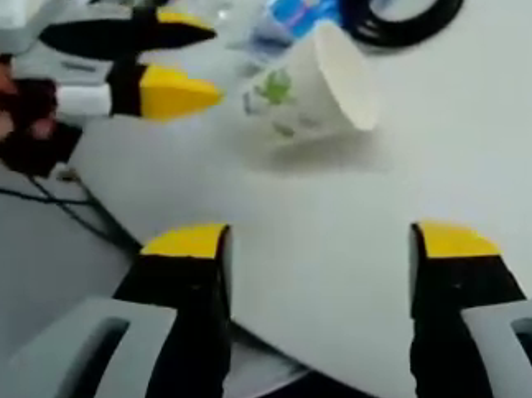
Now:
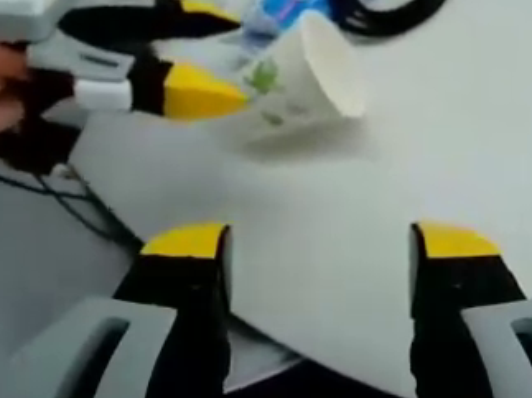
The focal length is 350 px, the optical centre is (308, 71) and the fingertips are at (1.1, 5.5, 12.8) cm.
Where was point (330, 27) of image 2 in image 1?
[343, 36]
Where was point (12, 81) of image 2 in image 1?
[0, 94]
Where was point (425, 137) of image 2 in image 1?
[439, 150]
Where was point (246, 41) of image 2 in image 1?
[253, 48]
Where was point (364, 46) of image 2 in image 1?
[377, 57]
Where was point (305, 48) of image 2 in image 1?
[319, 58]
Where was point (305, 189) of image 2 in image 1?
[312, 198]
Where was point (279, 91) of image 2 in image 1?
[291, 102]
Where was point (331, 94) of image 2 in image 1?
[345, 106]
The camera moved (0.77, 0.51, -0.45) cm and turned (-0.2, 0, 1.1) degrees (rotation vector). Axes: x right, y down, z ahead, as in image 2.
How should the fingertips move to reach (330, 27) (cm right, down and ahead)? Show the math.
Match in image 1: (343, 36)
Lens distortion: too large to triangulate
Depth by eye ≈ 23.6 cm
Right of the camera = (x - centre x) × depth / focal length = (330 - 308) × 23.6 / 350 = 1.5 cm
Down from the camera = (y - centre y) × depth / focal length = (27 - 71) × 23.6 / 350 = -3.0 cm
Offset = (right, down, depth) - fingertips = (1.5, -3.0, 23.6) - (1.1, 5.5, 12.8) = (0.4, -8.5, 10.8) cm
Between the fingers? no
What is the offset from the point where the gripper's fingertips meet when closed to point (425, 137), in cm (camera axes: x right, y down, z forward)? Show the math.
Match in image 1: (439, 150)
Lens distortion: too large to triangulate
Depth by eye ≈ 19.2 cm
Right of the camera ≈ 6.8 cm
Down from the camera ≈ 3.8 cm
Offset = (right, down, depth) - fingertips = (6.8, 3.8, 19.2) - (1.1, 5.5, 12.8) = (5.7, -1.7, 6.4) cm
Between the fingers? no
